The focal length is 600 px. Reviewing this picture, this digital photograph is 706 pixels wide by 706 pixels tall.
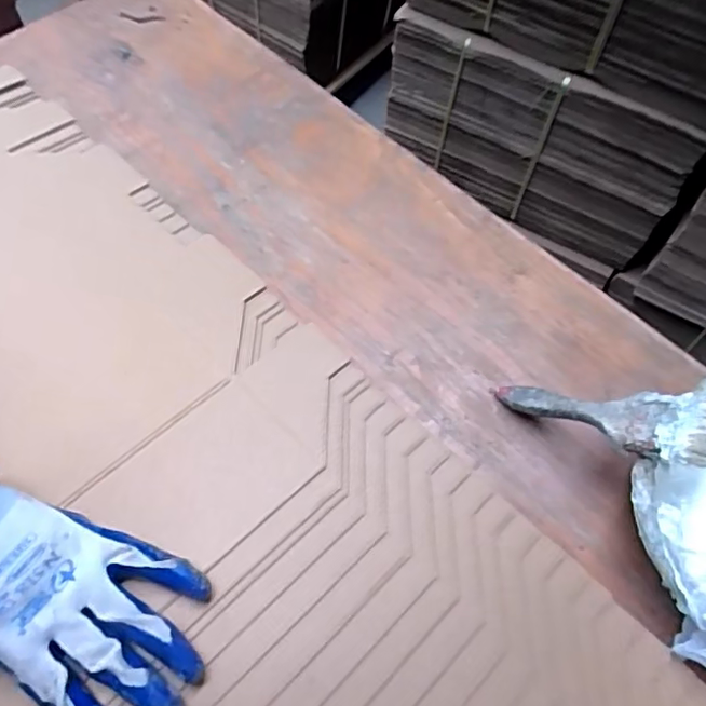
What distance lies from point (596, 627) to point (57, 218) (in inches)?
21.57

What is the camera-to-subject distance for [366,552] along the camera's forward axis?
0.39 metres

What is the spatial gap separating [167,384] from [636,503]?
344mm

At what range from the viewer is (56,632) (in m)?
0.33

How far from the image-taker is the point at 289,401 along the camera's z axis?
0.44m

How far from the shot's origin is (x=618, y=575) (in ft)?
1.47

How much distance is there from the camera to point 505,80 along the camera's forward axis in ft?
3.11

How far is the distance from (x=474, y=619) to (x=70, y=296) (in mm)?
397

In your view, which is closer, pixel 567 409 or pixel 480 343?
pixel 567 409

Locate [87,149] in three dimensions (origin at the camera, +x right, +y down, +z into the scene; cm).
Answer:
(-26.0, -19.9, 59.7)

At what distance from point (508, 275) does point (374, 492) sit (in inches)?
11.13

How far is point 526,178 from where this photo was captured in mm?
1044

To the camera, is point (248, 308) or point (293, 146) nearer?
point (248, 308)

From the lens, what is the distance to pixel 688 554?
383mm

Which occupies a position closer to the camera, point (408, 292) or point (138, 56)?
point (408, 292)

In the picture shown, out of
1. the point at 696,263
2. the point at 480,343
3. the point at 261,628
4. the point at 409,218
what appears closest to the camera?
the point at 261,628

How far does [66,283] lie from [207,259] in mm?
120

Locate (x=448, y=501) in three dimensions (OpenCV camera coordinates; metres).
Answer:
(0.067, 0.105, 0.421)

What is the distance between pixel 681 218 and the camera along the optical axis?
943mm

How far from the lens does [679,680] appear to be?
1.251ft

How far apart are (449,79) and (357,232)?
1.703ft

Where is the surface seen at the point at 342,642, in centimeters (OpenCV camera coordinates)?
(-0.6, 17.9, 36.5)

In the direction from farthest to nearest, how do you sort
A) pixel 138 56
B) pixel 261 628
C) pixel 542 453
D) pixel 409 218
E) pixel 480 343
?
pixel 138 56, pixel 409 218, pixel 480 343, pixel 542 453, pixel 261 628
